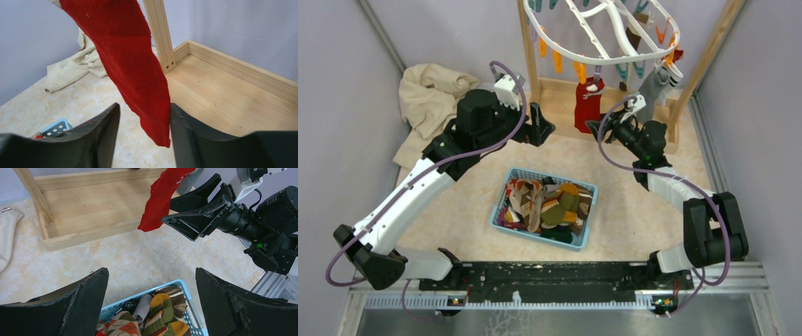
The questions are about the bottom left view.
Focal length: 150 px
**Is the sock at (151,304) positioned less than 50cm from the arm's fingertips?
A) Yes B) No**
A)

